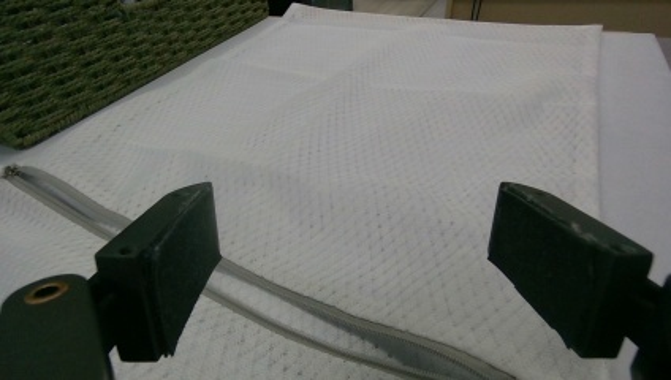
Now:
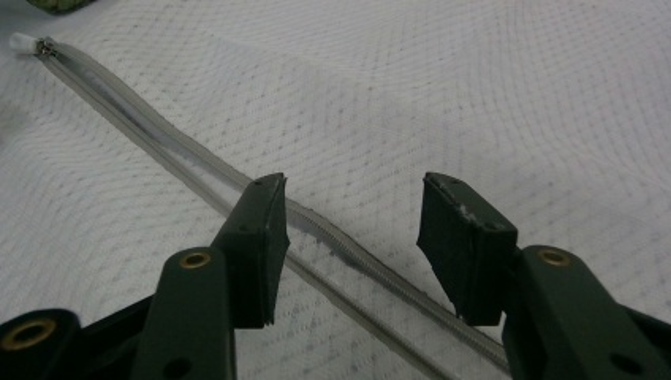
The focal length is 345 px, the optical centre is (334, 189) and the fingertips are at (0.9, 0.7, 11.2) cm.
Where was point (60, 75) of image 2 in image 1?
[22, 187]
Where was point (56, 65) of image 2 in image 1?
[18, 181]
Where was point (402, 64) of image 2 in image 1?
[264, 144]
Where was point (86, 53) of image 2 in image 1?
[41, 169]
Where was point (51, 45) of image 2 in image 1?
[16, 168]
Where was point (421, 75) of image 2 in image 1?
[278, 149]
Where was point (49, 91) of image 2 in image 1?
[13, 199]
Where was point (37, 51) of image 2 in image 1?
[5, 174]
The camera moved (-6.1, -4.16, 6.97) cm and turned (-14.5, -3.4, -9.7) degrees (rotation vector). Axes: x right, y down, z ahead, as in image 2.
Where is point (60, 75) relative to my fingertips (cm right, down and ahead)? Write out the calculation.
Same point in image 1: (22, 187)
Lens distortion: small
Corrected for the turn = (22, 187) rotated by (14.5, 3.4, 9.7) degrees = (54, 48)
Shift in y = 48 - 75 = -27 px
Pixels from centre = 48 - 189 = -141 px
Depth = (focal length * move down - pixels from centre * move ahead) / shift = (345 * (-4.16) - (-141) * 6.97) / (-27) = (-1435.2 - (-982.77)) / (-27) = -452.43 / (-27) = 16.8 cm
Right of the camera ≈ -13.5 cm
Down from the camera ≈ -5.7 cm
Offset = (right, down, depth) - fingertips = (-13.5, -5.7, 16.8) - (0.9, 0.7, 11.2) = (-14.4, -6.4, 5.6) cm
Between the fingers? no
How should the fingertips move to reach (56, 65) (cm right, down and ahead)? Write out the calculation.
Same point in image 1: (18, 181)
Lens distortion: small
Corrected for the turn = (18, 181) rotated by (14.5, 3.4, 9.7) degrees = (50, 41)
Shift in y = 41 - 65 = -24 px
Pixels from centre = 41 - 189 = -148 px
Depth = (focal length * move down - pixels from centre * move ahead) / shift = (345 * (-4.16) - (-148) * 6.97) / (-24) = (-1435.2 - (-1031.56)) / (-24) = -403.64 / (-24) = 16.8 cm
Right of the camera ≈ -13.8 cm
Down from the camera ≈ -6.1 cm
Offset = (right, down, depth) - fingertips = (-13.8, -6.1, 16.8) - (0.9, 0.7, 11.2) = (-14.7, -6.8, 5.6) cm
Between the fingers? no
